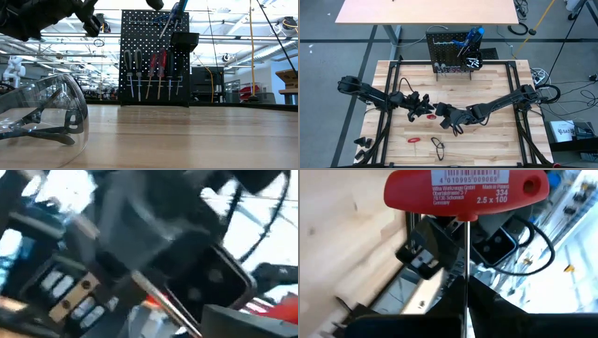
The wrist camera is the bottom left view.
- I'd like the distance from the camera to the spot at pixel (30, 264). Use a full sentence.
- The spot at pixel (30, 264) lies at roughly 1.150 m from the camera.
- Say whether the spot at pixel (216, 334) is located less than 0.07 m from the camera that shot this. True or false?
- False
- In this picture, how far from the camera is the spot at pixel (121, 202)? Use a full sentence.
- In camera coordinates, the spot at pixel (121, 202) has a depth of 0.149 m.
